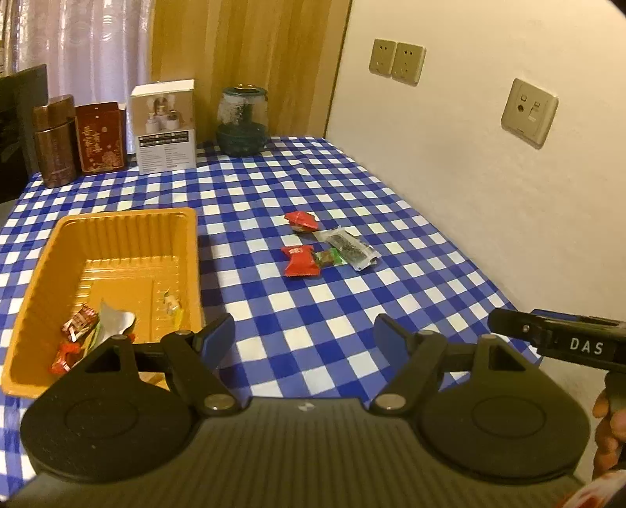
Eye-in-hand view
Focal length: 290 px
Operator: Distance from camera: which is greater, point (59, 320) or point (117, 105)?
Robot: The farther one is point (117, 105).
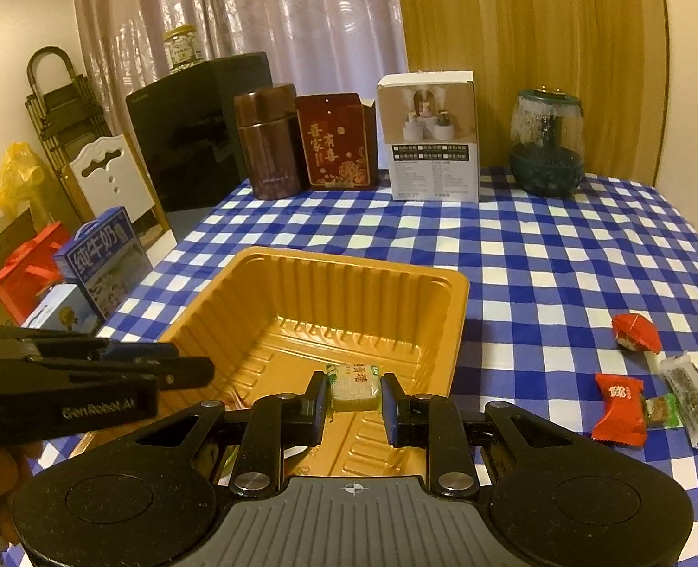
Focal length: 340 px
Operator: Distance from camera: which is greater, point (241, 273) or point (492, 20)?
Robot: The farther one is point (492, 20).
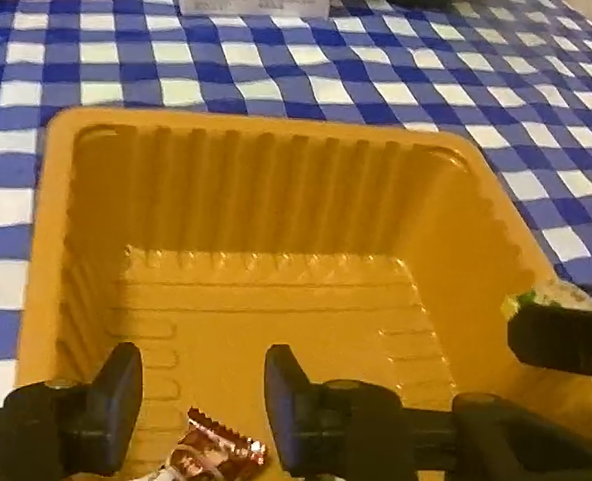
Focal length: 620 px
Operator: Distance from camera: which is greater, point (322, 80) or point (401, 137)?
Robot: The farther one is point (322, 80).
